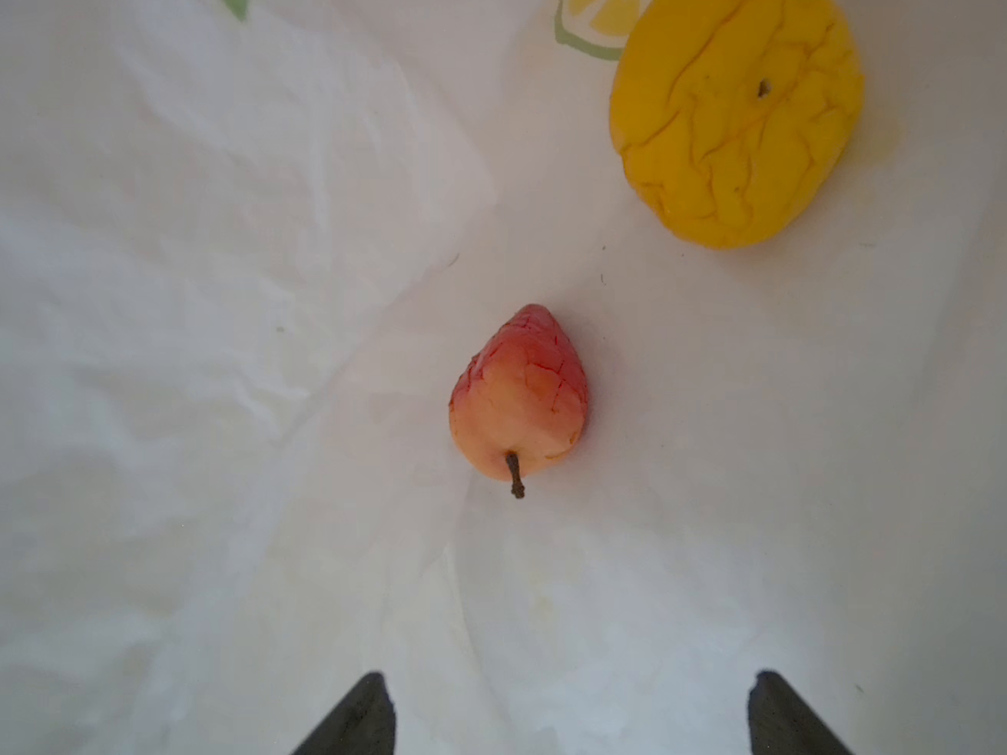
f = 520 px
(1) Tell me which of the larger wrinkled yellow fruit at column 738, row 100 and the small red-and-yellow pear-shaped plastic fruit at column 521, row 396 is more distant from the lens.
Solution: Looks like the small red-and-yellow pear-shaped plastic fruit.
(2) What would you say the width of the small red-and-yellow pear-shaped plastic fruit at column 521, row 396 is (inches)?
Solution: Best guess: 2.2 in.
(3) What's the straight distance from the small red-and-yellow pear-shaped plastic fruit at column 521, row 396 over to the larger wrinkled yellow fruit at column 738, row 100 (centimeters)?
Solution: 10.5 cm or so.
